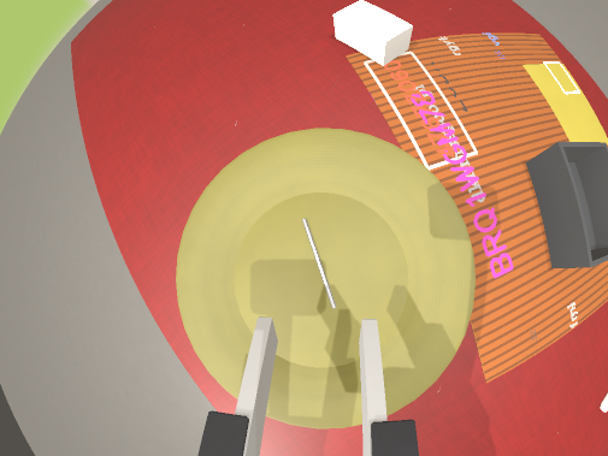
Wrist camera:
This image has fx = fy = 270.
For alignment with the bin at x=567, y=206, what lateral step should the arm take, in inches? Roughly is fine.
8 right

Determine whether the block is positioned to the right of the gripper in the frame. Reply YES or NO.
YES.

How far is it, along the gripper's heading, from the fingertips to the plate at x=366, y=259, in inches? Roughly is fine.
3

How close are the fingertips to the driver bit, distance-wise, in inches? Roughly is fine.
3

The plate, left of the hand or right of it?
right

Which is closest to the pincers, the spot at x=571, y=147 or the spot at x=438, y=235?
spot at x=438, y=235

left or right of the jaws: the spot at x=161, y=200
left

